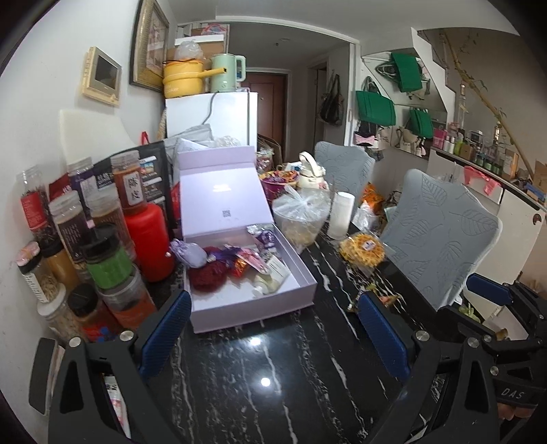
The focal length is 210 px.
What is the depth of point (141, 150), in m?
0.391
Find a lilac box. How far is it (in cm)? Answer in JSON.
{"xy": [223, 198], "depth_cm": 52.5}
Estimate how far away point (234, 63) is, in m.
0.883
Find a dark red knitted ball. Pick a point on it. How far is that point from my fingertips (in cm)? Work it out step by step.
Where the fingertips would meet: at (271, 285), depth ≈ 13.1 cm
Dark red knitted ball: at (208, 278), depth ≈ 37.2 cm
Forward = object depth - fingertip depth = 37.2 - 13.1 = 24.1 cm
Right of the fingertips ≈ -12.0 cm
Down from the fingertips ≈ 5.3 cm
Total distance = √(forward² + right² + down²) = √(24.1² + (-12.0)² + 5.3²) = 27.4 cm
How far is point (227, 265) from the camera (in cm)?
40.7
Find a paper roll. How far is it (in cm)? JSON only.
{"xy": [342, 205], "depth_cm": 51.9}
